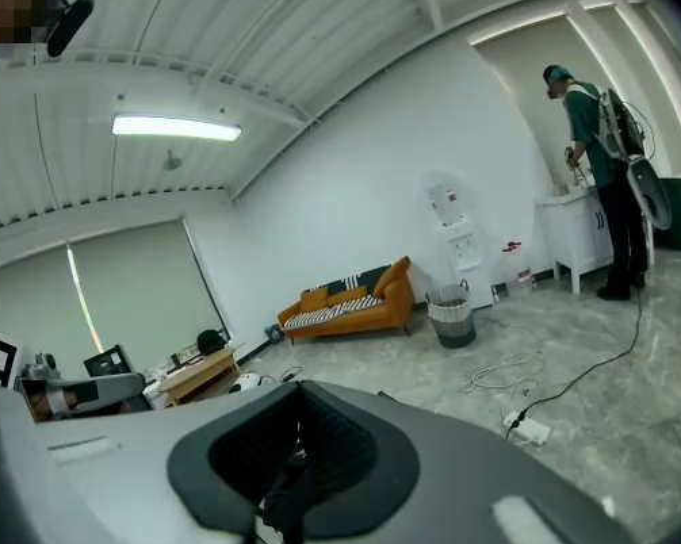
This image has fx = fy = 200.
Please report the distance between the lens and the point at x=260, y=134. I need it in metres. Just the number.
2.350
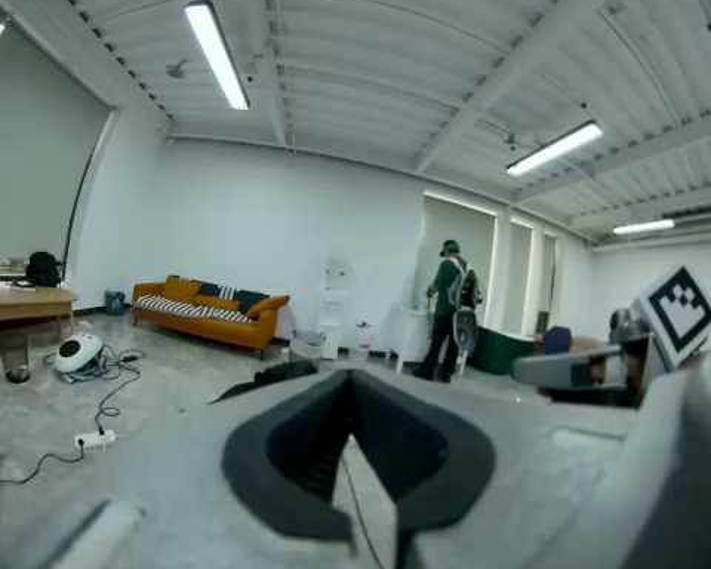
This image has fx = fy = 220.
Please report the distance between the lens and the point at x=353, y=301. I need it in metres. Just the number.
3.053
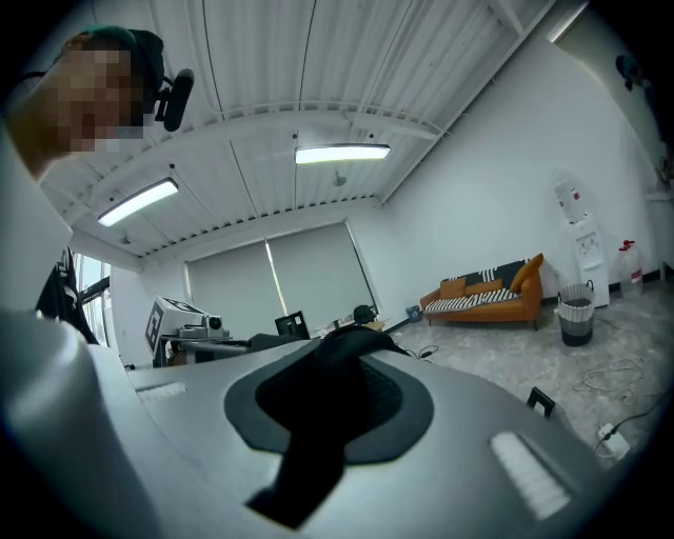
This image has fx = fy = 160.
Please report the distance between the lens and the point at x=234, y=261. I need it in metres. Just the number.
2.863
